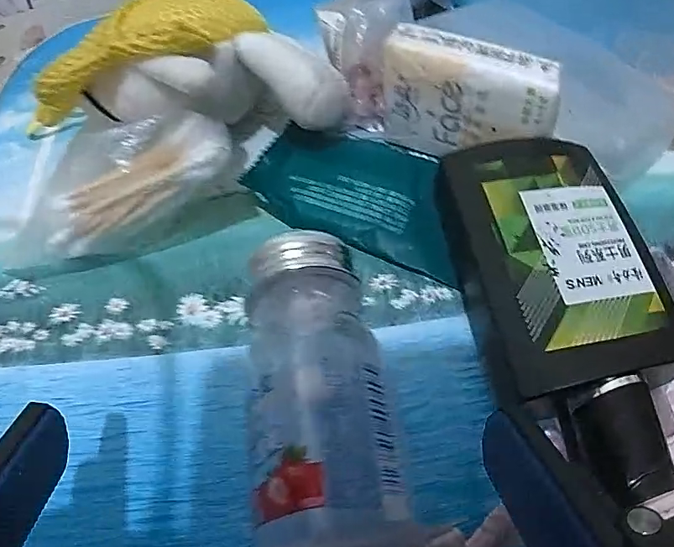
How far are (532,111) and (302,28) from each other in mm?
156

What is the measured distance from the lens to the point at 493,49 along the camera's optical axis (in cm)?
16.3

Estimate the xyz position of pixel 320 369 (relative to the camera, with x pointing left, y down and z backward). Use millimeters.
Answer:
(4, 23, -125)

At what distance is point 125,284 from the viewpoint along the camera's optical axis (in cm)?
16.5

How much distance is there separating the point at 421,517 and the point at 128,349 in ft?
0.33

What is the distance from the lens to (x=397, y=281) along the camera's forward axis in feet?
0.53

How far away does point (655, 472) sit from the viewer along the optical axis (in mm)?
105

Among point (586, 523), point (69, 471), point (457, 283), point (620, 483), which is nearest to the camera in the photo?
point (586, 523)

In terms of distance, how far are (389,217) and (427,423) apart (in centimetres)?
6.9

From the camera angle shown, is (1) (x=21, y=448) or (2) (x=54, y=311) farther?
(2) (x=54, y=311)

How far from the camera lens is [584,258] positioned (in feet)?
0.45

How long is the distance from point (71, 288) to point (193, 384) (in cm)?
6.2

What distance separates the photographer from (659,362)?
0.12m

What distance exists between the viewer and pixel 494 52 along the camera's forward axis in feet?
0.53

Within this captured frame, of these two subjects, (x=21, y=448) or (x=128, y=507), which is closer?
(x=21, y=448)

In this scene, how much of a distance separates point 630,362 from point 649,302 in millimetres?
21

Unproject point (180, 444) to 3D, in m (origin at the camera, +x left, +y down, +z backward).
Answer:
(0.043, 0.048, -0.134)

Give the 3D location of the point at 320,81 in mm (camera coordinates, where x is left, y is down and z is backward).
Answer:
(5, -65, -166)

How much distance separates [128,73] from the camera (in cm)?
15.5

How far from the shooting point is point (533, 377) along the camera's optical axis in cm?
11.7

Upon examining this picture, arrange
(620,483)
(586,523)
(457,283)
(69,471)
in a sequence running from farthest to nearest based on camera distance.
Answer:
(457,283)
(69,471)
(620,483)
(586,523)

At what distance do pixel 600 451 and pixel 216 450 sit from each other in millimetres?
102

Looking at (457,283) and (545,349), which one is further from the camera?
(457,283)
